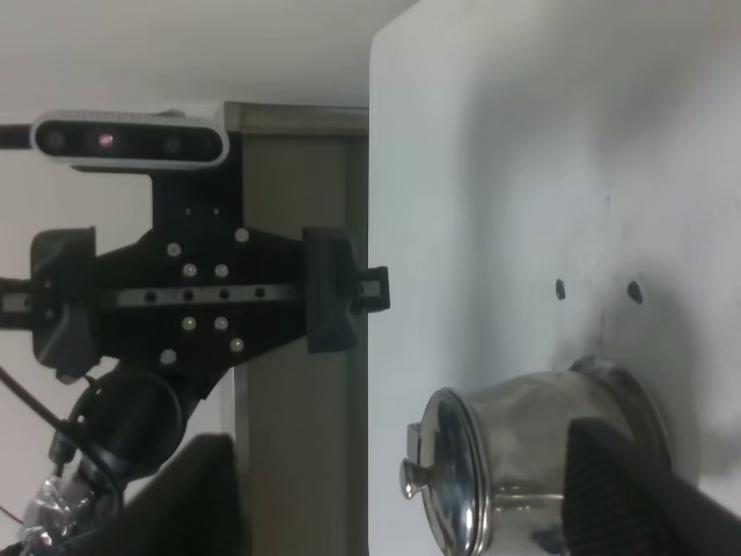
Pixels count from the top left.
Q1. Is the pot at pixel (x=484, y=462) on the gripper's right or left side?
A1. Going by the photo, right.

Q2. How deep is the pot relative to the fingertips, in the gripper's pointing direction (cm)?
A2. Approximately 15.9 cm.

